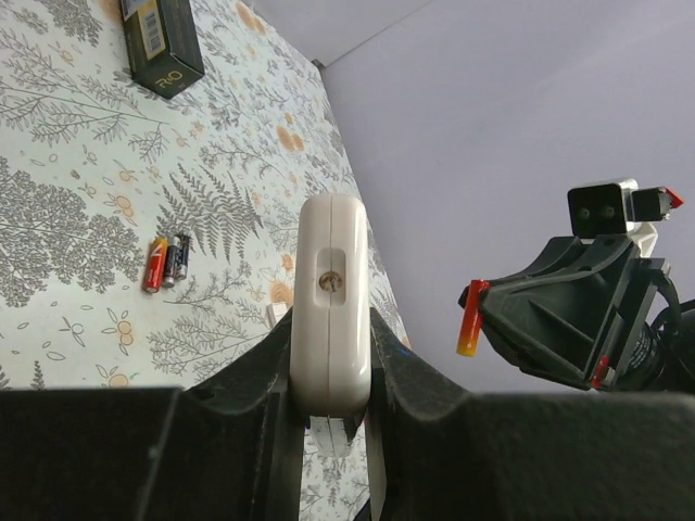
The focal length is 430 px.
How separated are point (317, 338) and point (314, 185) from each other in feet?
1.863

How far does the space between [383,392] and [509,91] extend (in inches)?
32.25

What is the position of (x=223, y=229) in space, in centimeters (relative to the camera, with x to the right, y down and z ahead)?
(-11.1, -3.3, 40.8)

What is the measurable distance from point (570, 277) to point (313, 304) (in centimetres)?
21.5

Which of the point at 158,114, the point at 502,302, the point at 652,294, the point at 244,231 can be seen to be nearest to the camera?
the point at 502,302

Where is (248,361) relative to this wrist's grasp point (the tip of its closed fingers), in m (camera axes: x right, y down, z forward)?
(-0.018, 0.003, -0.057)

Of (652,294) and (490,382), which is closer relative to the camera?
(652,294)

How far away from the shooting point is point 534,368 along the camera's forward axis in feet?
0.878

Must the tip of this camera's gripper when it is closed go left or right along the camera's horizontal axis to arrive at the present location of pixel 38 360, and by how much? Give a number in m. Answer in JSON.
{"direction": "left", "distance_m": 0.161}

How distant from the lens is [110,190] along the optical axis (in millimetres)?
306

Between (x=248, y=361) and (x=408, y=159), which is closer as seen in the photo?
(x=248, y=361)

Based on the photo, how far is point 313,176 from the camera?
0.652 meters

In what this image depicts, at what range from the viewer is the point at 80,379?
24.3 centimetres

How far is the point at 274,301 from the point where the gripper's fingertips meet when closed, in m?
0.301

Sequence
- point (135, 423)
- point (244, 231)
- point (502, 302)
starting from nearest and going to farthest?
point (135, 423)
point (502, 302)
point (244, 231)

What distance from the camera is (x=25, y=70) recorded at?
27.9 centimetres

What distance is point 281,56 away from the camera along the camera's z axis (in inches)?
27.90

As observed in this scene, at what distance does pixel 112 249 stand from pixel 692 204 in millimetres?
786

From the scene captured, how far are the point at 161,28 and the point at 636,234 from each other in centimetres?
40.8

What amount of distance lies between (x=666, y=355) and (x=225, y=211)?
38.3cm

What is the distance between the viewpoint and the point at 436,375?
8.5 centimetres

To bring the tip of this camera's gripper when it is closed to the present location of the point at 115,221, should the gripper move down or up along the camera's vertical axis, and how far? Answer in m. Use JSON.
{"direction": "up", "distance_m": 0.048}

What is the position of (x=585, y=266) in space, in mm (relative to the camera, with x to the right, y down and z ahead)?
(154, 1, 263)

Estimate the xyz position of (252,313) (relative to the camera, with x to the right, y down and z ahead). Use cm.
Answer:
(-8.2, 4.6, 40.4)

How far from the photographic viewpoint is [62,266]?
0.840 feet

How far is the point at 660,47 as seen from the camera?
0.669 meters

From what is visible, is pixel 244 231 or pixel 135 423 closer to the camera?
pixel 135 423
